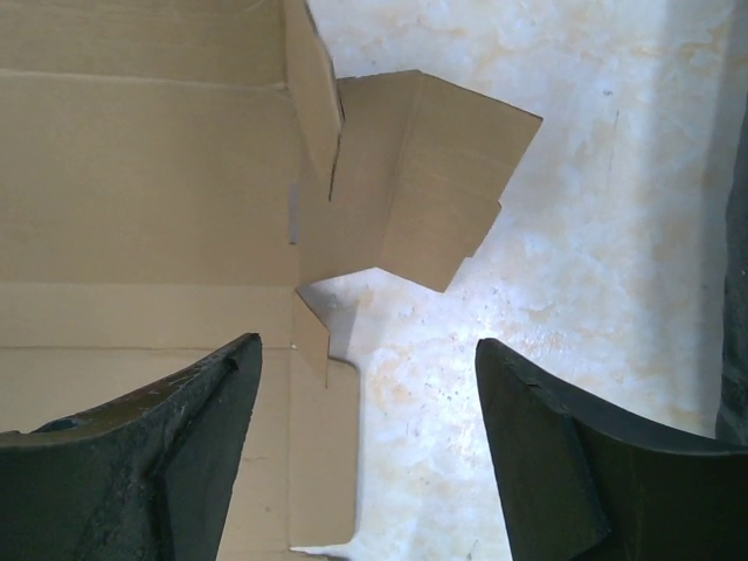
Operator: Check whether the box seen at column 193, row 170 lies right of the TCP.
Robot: no
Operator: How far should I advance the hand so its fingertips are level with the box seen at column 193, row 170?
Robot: 0.108 m
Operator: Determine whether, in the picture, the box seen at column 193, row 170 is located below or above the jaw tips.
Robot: above
